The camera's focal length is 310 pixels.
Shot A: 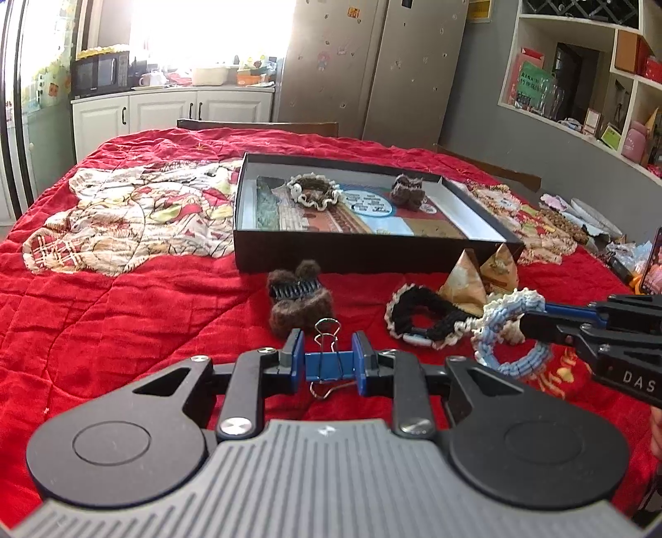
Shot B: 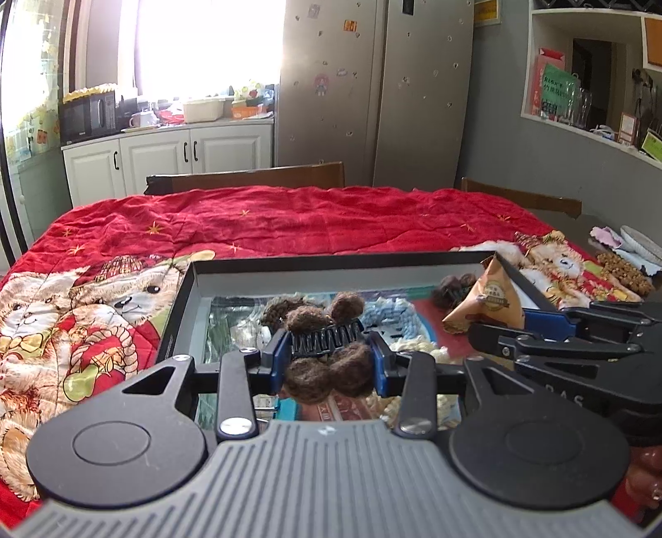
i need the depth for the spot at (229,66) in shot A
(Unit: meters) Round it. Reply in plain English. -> The depth of the spot at (229,66) in shot A is 1.60m.
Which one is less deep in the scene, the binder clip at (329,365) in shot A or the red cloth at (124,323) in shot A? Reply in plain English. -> Between the binder clip at (329,365) in shot A and the red cloth at (124,323) in shot A, the lens is nearest to the binder clip.
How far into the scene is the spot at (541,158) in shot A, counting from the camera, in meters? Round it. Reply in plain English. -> In camera coordinates, the spot at (541,158) in shot A has a depth of 1.00m.
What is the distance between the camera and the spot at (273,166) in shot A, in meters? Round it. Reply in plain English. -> The camera sees the spot at (273,166) in shot A at a depth of 0.41m.
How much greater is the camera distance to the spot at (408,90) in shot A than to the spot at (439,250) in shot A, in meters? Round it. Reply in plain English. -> The spot at (408,90) in shot A sits deeper in the scene than the spot at (439,250) in shot A, by 1.11m.
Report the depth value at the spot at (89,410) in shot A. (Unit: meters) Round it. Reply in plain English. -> The estimated depth of the spot at (89,410) in shot A from the camera is 0.05m.
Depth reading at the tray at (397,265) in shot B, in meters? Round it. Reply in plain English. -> The tray at (397,265) in shot B has a depth from the camera of 0.29m.
